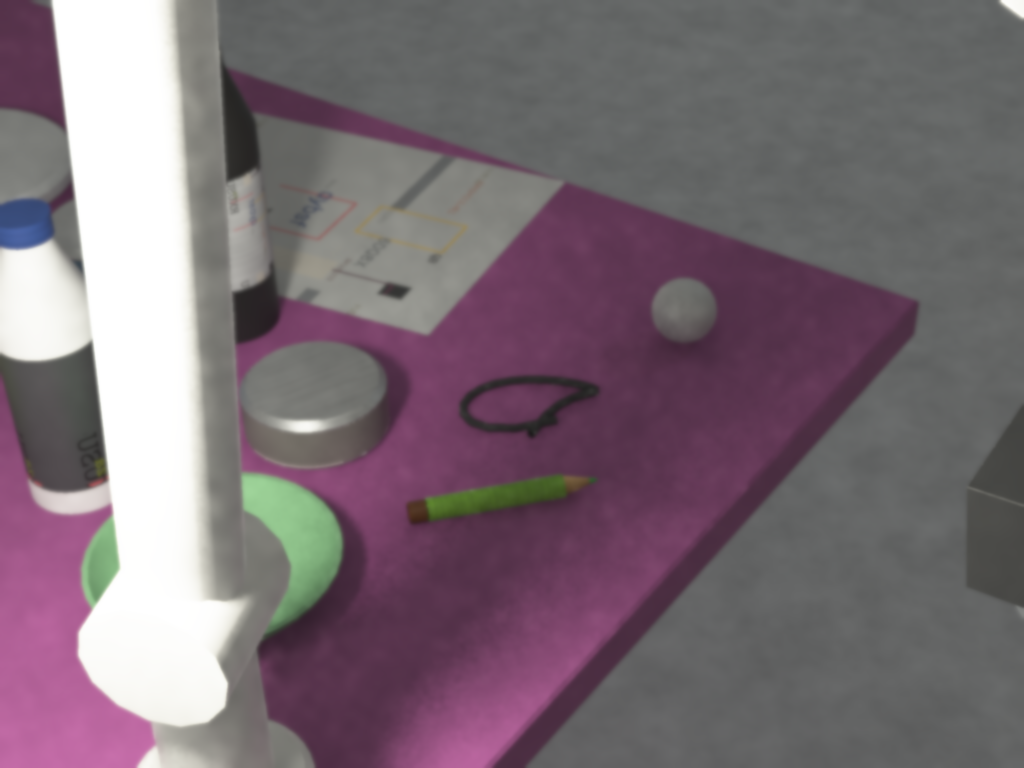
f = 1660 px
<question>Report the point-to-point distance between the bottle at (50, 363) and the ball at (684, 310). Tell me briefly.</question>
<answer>Just about 377 millimetres.</answer>
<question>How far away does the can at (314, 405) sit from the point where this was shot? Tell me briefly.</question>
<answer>About 936 millimetres from the camera.</answer>
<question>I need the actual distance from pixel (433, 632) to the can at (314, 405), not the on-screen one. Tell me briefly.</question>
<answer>About 165 millimetres apart.</answer>
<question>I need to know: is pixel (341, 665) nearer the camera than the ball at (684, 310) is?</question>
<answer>yep</answer>
